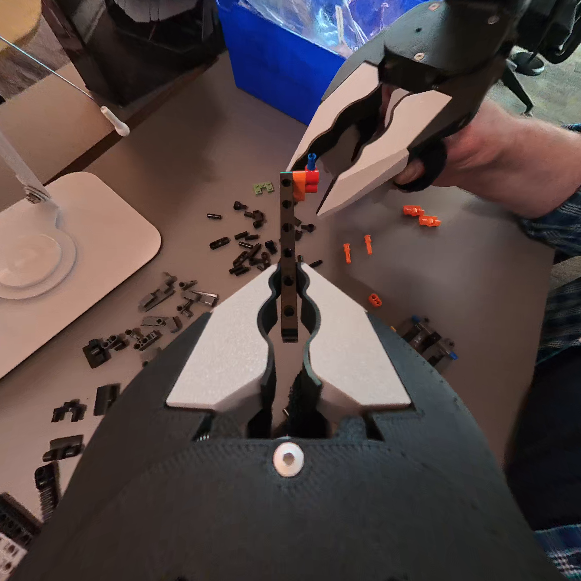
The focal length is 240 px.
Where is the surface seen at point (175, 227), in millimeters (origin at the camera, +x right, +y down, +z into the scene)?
(-138, -76, 294)

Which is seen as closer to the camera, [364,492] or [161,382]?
[364,492]

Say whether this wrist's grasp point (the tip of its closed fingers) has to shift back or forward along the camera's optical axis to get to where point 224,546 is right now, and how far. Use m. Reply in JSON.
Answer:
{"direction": "back", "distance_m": 0.113}

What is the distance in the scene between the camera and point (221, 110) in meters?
0.370

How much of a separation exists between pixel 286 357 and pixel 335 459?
0.667ft

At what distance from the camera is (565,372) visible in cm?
22.8

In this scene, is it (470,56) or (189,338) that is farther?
(470,56)

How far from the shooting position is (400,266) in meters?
0.295

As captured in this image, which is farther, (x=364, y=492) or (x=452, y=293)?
(x=452, y=293)

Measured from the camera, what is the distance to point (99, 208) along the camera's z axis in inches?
11.46

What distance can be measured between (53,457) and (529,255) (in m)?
0.546

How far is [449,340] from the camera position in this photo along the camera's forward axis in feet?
0.827

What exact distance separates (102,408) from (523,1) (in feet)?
1.392

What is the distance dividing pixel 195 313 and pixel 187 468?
0.226m

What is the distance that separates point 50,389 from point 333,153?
12.83 inches

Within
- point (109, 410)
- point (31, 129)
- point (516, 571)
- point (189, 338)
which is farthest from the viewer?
point (31, 129)

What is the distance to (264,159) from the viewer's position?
342 millimetres

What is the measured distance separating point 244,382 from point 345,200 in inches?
5.25

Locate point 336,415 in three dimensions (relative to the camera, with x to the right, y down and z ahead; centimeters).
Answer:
(1.3, 3.5, 6.9)

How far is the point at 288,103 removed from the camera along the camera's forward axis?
35.6cm

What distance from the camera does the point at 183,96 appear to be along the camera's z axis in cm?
37.6

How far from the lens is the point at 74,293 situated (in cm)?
25.3

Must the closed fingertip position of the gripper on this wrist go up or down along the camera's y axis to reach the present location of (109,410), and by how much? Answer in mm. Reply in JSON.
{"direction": "down", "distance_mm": 46}

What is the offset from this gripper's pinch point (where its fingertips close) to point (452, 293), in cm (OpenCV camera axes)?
(19.1, 2.0, 13.5)

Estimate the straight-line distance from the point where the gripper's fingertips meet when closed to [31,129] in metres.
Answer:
0.446

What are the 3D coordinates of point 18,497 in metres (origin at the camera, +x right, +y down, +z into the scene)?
(-0.218, 0.166, 0.196)

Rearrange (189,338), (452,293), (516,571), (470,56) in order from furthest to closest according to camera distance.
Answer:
(452,293)
(470,56)
(189,338)
(516,571)
